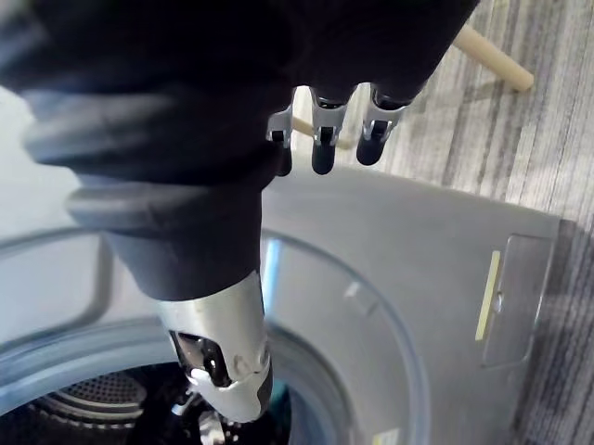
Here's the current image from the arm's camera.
Seen from the camera, point 43,240 lies at a depth of 13.7 cm.
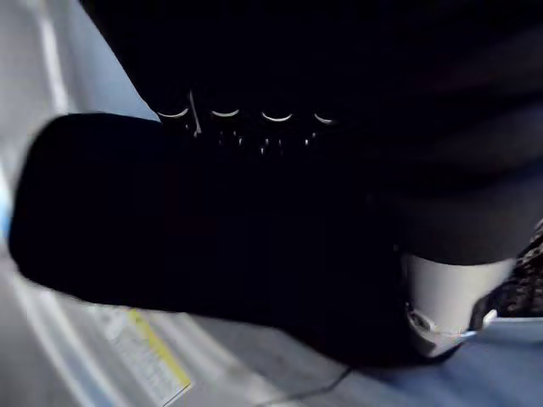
Seen from the camera, point 371,375 lies at a depth of 15.1 cm.
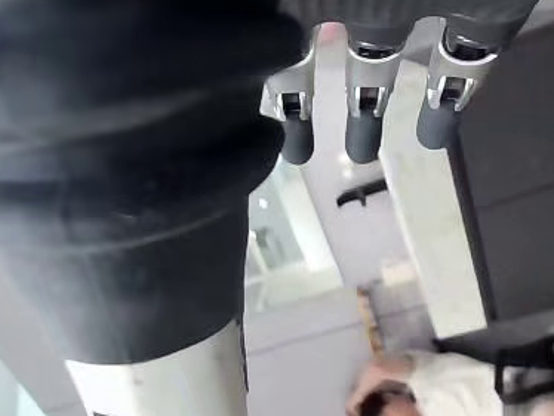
Seen from the camera, point 178,265 lies at a depth of 6.4 cm.
